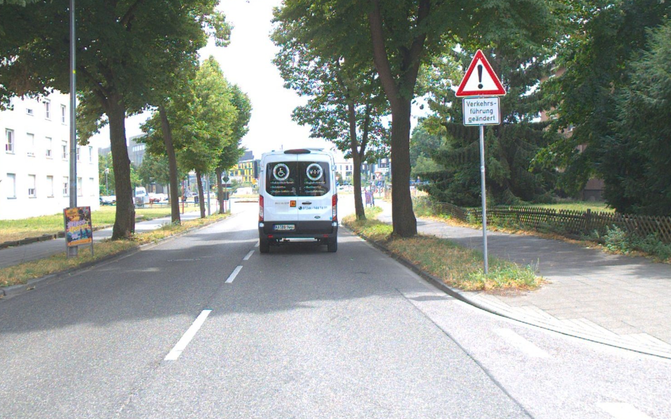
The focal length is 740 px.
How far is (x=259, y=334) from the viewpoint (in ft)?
26.3

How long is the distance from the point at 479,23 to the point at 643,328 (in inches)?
496

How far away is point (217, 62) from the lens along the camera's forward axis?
2135 inches

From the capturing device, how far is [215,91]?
1727 inches

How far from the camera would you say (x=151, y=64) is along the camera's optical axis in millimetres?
21966

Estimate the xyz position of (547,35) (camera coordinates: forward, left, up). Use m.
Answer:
(18.79, -5.38, 4.21)

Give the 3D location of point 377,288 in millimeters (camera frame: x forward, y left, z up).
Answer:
(11971, -673, -1212)

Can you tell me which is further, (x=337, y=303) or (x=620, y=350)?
(x=337, y=303)

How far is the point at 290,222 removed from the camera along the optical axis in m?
17.6

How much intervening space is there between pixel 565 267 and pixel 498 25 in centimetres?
666

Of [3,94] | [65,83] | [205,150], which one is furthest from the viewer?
[205,150]

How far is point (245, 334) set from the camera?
7954mm

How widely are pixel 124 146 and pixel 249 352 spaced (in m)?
17.4

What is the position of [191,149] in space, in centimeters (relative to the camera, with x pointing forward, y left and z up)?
(4143, 819, 324)

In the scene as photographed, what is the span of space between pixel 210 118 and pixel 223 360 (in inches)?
1454

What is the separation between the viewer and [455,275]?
11.8m

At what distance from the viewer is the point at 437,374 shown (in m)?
6.28

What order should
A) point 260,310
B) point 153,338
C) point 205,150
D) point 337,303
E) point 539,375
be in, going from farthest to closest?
point 205,150, point 337,303, point 260,310, point 153,338, point 539,375

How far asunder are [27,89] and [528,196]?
31485 millimetres

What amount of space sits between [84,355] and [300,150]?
11060 mm

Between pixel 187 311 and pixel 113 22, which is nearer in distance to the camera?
pixel 187 311

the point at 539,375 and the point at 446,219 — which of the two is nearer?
the point at 539,375

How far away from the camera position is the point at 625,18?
22769 mm
